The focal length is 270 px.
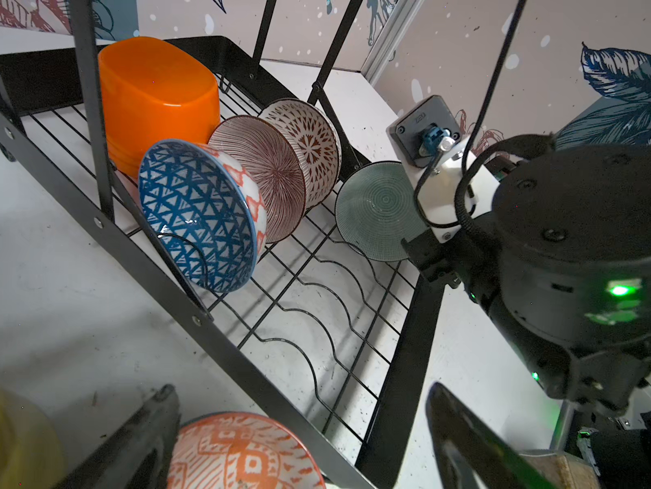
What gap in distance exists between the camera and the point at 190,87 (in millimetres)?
227

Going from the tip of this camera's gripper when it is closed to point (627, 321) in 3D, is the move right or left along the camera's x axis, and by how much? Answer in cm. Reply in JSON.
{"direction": "right", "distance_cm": 11.8}

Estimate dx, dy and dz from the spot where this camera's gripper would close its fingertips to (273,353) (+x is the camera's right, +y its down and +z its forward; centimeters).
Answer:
(-3.8, 4.2, 15.0)

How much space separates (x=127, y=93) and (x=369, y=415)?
0.326 m

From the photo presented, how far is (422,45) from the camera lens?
0.669 metres

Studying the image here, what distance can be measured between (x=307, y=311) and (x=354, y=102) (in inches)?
19.45

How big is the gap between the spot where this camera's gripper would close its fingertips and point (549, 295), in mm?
103

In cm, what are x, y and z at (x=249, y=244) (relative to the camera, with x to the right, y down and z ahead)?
(-6.2, 0.0, 21.5)

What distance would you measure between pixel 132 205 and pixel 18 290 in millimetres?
120

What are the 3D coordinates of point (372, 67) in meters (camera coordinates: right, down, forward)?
(0.123, -0.447, 0.748)

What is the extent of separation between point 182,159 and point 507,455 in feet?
0.775

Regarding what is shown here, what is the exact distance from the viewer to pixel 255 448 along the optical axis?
0.564 feet

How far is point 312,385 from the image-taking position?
248mm

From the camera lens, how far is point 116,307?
0.207 m

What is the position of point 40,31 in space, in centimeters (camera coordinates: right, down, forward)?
(-38.6, -27.0, 33.2)

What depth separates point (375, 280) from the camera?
35.0cm

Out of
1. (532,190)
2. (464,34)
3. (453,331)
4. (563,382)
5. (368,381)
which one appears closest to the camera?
(532,190)

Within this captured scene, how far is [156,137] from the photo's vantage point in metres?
0.218

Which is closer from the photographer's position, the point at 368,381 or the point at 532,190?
the point at 532,190

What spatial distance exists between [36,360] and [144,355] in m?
0.064

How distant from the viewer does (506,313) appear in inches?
6.99

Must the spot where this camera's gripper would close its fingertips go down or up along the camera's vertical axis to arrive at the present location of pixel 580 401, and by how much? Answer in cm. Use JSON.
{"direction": "down", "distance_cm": 3.0}

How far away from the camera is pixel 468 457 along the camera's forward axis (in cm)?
7.7

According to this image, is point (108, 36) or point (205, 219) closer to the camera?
point (205, 219)

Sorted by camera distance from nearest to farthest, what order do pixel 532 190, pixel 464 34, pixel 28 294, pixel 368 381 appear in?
pixel 532 190 < pixel 28 294 < pixel 368 381 < pixel 464 34
